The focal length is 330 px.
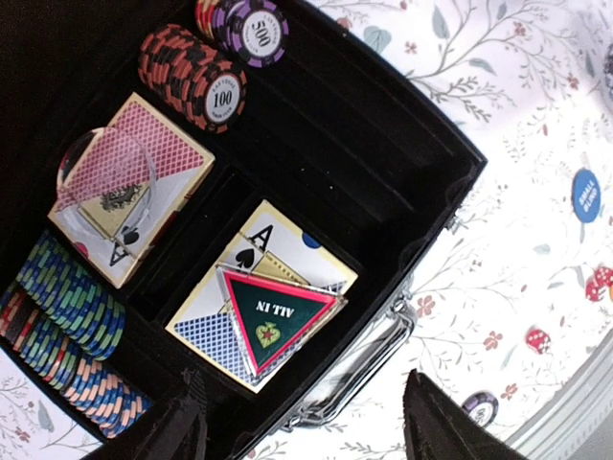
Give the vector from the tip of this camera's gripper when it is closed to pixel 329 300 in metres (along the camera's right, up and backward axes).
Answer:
(0.013, 0.012, -0.075)

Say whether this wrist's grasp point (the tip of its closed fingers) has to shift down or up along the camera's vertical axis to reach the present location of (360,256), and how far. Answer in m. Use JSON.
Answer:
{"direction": "up", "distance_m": 0.035}

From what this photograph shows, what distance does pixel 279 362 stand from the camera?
168 millimetres

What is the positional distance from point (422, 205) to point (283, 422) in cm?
14.9

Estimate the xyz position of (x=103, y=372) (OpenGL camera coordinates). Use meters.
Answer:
(-0.120, -0.088, -0.158)

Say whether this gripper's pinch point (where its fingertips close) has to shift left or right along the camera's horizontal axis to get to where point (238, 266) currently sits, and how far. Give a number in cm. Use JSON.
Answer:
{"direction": "left", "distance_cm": 3.4}

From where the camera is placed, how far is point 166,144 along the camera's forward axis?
0.159 meters

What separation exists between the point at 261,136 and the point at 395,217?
0.089 metres

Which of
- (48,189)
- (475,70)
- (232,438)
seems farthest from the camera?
(475,70)

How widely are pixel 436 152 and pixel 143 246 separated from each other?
176mm

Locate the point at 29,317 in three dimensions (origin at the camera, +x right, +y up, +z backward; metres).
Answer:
(-0.166, -0.056, -0.144)

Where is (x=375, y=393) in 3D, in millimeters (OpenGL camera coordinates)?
(51, -117, -204)

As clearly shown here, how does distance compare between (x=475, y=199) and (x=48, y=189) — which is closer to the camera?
(x=48, y=189)

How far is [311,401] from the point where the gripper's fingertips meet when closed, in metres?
0.125

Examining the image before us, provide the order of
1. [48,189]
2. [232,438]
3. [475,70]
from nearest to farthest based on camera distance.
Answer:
[48,189], [232,438], [475,70]

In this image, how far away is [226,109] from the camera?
0.547 feet

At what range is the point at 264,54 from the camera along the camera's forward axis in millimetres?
168

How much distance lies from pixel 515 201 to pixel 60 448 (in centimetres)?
42.5

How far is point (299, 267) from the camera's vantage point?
0.557 feet

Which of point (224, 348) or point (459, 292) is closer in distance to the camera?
point (224, 348)

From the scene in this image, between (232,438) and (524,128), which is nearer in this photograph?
(232,438)

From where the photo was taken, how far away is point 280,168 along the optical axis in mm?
179

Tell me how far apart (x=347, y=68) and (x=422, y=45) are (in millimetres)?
74

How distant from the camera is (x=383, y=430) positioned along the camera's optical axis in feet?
0.678

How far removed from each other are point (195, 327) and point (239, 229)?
0.059 m

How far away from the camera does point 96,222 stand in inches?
6.04

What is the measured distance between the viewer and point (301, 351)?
17.2 centimetres
